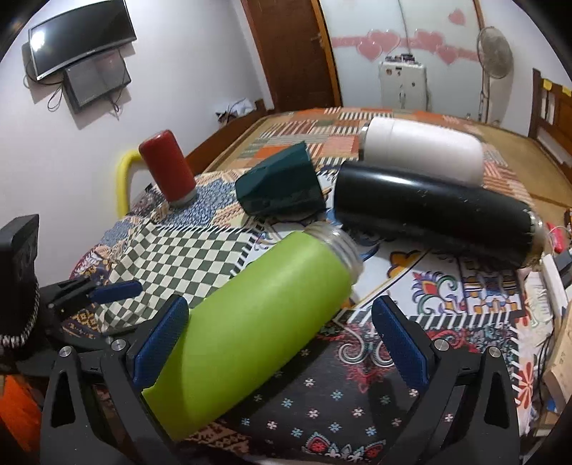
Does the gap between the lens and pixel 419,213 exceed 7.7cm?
yes
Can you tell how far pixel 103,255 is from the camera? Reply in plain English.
Somewhere near 41.5cm.
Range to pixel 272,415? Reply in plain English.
10.9cm, roughly.
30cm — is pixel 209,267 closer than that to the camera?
yes
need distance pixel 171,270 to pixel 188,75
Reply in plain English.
It comes to 184.5cm.
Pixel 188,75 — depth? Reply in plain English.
133.1cm, roughly.
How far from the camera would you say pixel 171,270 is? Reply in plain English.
Around 23.6cm.
